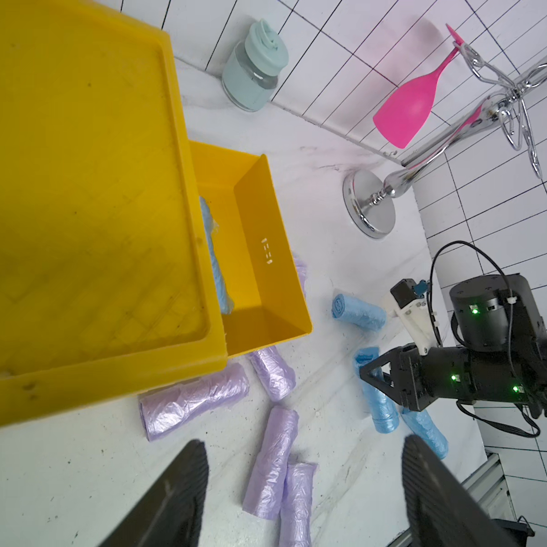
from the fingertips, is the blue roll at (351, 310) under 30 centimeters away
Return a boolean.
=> false
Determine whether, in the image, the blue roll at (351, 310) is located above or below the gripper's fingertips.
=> above
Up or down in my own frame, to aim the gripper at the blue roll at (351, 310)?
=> down
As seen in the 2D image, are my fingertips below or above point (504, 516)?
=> above
